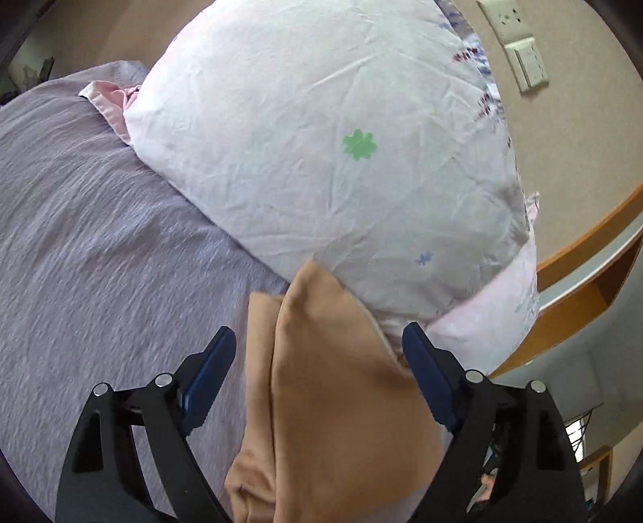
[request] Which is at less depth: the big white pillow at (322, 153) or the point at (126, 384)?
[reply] the point at (126, 384)
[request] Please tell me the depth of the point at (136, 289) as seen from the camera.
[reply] 12.4 centimeters
